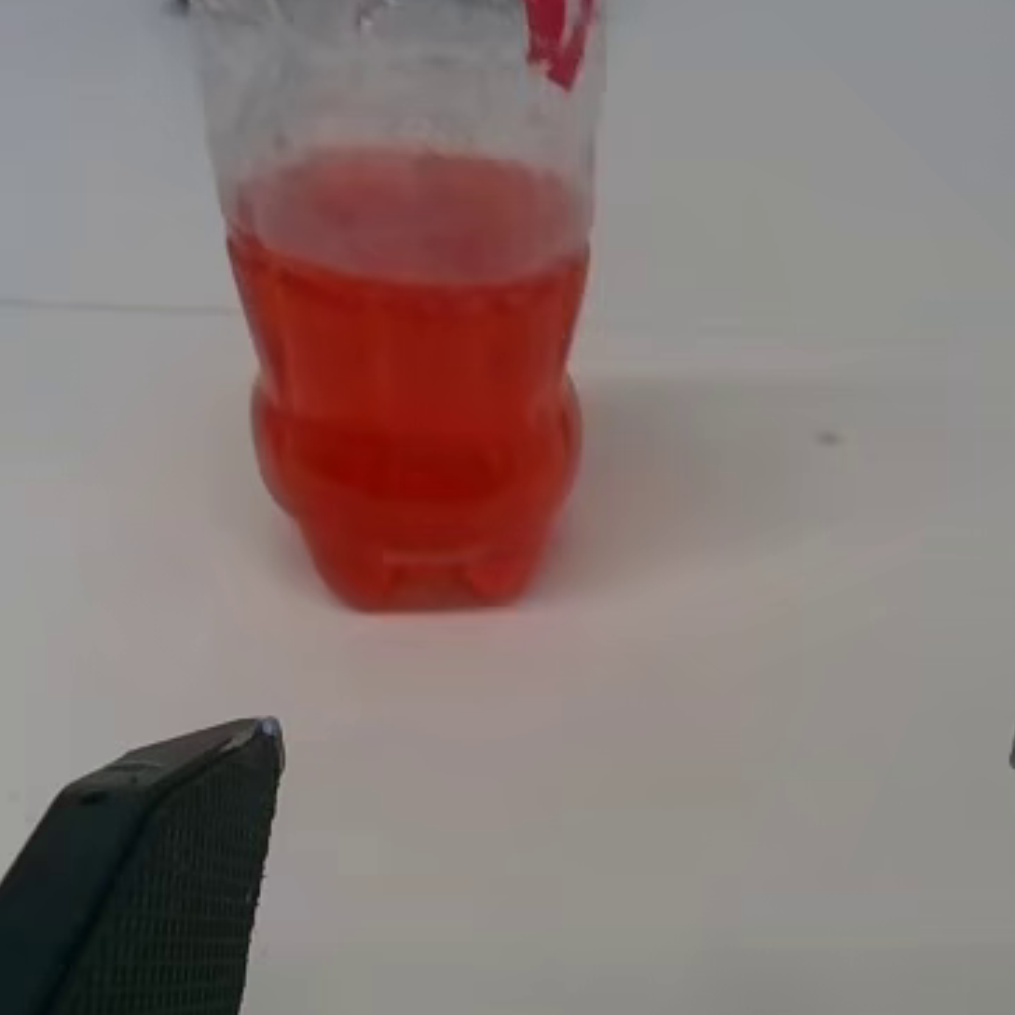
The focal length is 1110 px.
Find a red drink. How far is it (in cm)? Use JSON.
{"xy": [409, 281], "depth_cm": 16.7}
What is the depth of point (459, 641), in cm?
20.9
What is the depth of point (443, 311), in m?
0.170
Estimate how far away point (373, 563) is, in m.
0.204
